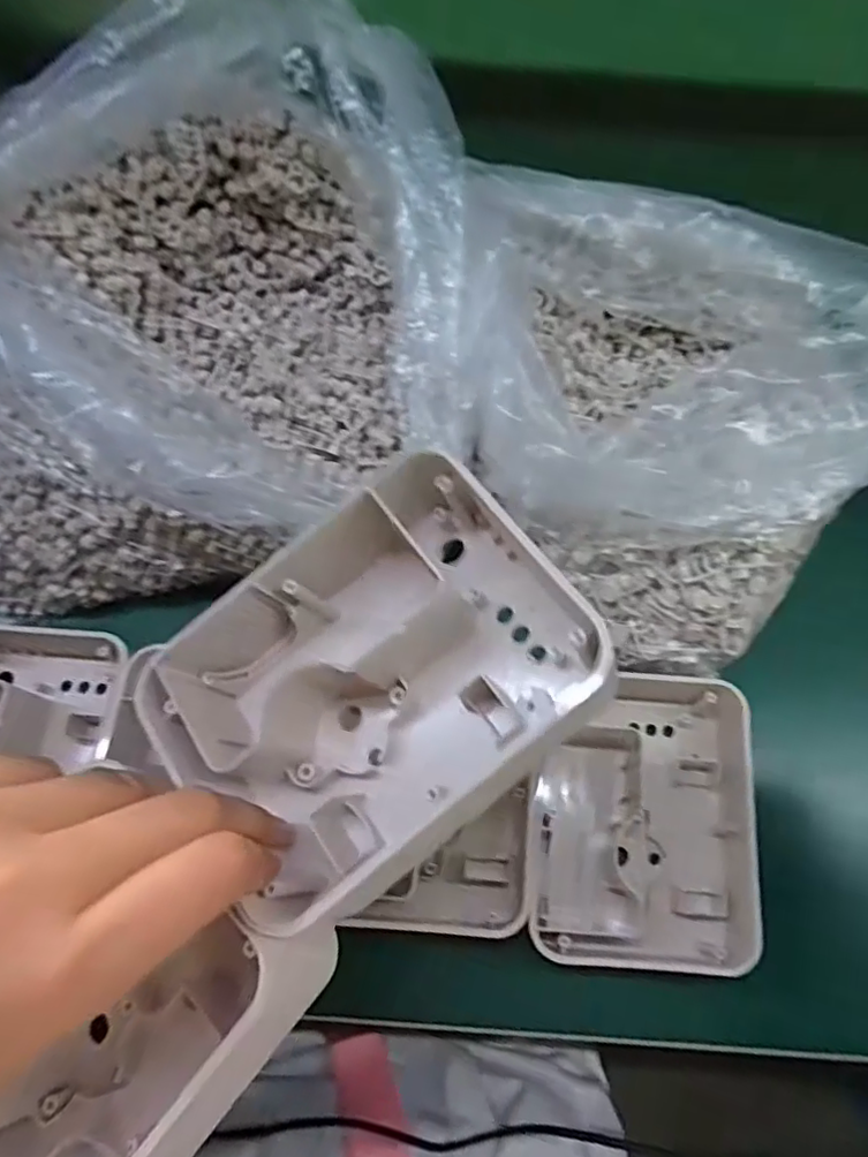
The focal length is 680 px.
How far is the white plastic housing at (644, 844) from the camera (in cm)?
32.3
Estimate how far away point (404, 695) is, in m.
0.200
